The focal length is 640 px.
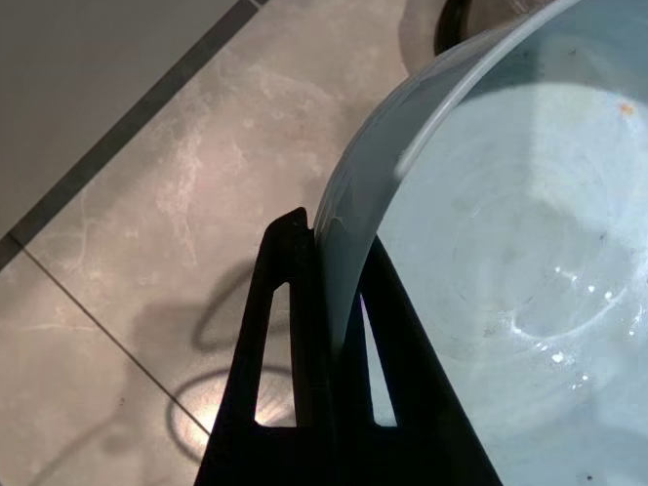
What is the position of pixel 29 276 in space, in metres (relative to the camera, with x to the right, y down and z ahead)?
(-0.310, 0.035, 0.639)

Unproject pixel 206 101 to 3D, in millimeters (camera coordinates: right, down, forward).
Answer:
(-125, -148, 664)

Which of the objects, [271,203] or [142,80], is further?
[271,203]

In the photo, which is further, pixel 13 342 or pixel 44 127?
pixel 13 342

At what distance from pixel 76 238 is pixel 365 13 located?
394mm

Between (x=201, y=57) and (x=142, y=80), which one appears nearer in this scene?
(x=142, y=80)

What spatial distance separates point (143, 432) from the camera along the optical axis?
628 mm

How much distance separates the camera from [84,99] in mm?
482

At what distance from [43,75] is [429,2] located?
451 millimetres

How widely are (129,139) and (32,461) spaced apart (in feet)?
1.143

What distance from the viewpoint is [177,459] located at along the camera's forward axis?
62.7 centimetres

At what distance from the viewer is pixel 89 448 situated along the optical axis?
0.622 m

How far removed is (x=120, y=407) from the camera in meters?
0.630

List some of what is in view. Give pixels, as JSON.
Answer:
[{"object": "dish", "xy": [614, 276]}]

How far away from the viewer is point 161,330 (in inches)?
25.19

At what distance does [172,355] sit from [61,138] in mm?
251

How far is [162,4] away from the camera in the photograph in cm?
47.7

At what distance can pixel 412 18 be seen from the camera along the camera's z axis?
0.707 m
